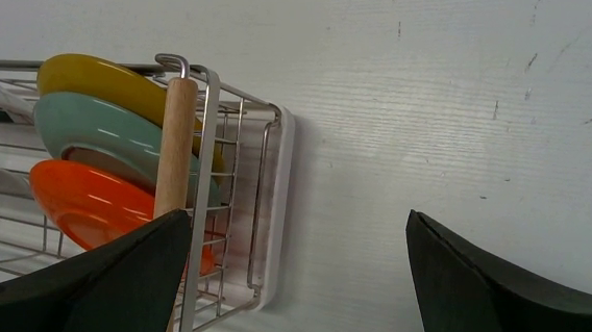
Should the camera pan right to bring the yellow plate at (x=81, y=74) to the centre of the shot?
Answer:
no
Would taping a card over the left half of the image leave the yellow plate at (x=81, y=74) mostly uncovered?
Answer:
no
